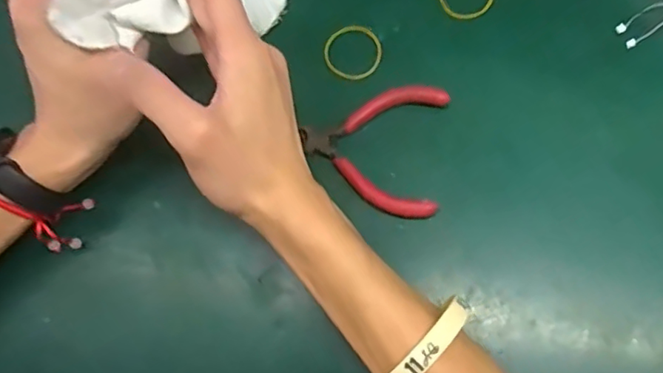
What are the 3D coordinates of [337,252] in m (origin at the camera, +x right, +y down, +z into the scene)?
(0.006, 0.035, 0.285)

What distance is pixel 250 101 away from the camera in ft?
0.914

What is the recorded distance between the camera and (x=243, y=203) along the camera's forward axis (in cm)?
29.3

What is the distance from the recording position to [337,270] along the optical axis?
28.4 centimetres

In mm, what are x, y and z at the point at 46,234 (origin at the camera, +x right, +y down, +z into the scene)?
(-165, 31, 365)

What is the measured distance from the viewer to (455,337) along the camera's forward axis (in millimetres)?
267

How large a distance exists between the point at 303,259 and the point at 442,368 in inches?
3.67

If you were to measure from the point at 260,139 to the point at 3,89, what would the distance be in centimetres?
32.9

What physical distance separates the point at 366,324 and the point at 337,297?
2.1 centimetres

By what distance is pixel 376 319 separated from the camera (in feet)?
0.907

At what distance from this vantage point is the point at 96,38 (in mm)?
325

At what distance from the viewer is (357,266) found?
0.285m

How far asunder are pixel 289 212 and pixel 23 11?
167 millimetres

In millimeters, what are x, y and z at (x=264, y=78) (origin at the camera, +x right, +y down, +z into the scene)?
(-30, -52, 286)

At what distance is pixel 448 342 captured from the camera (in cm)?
26.4

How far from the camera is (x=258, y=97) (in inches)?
11.03
